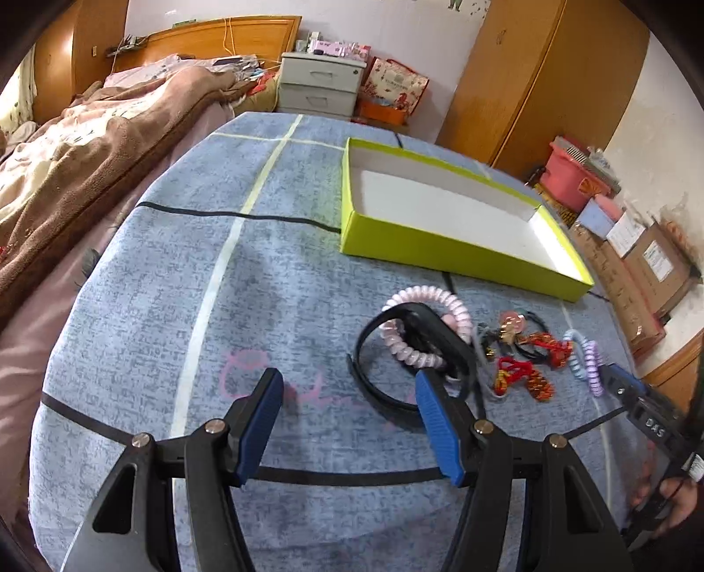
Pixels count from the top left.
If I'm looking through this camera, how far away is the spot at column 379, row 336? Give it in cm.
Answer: 15.2 centimeters.
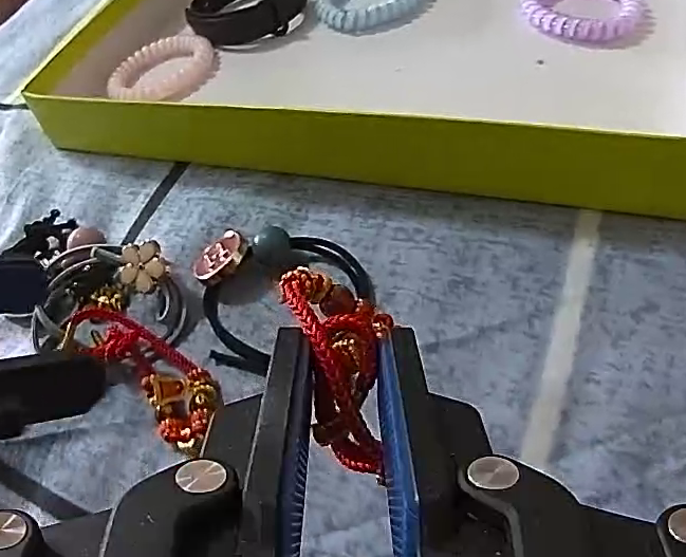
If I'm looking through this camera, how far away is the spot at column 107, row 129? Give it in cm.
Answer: 25.0 centimeters.
